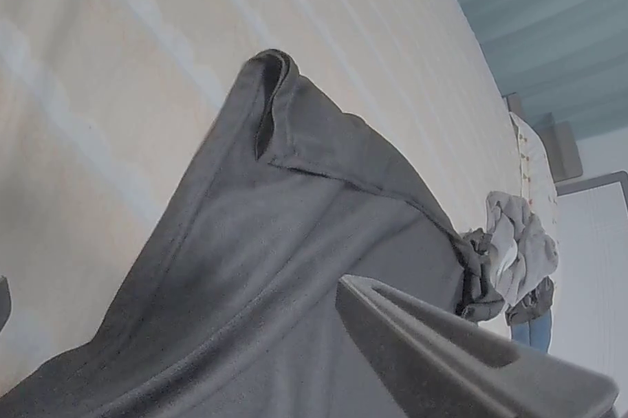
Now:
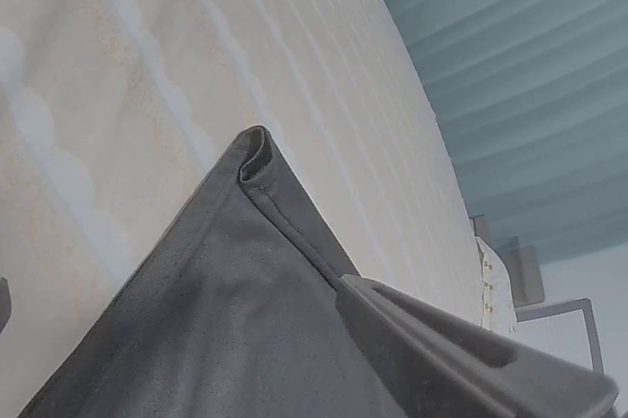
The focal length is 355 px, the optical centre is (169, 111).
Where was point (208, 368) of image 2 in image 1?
[262, 141]
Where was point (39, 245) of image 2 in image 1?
[131, 46]
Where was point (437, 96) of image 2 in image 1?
out of view
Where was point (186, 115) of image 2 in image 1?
out of view
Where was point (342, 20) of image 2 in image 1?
out of view
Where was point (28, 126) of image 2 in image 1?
out of view
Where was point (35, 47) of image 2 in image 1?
out of view
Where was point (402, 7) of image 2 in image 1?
out of view
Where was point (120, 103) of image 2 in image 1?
out of view
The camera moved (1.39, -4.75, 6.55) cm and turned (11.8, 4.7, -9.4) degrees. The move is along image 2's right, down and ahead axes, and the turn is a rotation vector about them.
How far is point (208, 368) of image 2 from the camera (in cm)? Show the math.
Match in image 1: (262, 141)
Lens distortion: too large to triangulate
Depth by eye ≈ 13.7 cm
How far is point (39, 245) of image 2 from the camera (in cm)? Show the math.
Match in image 1: (131, 46)
Lens distortion: too large to triangulate
Depth by eye ≈ 11.7 cm
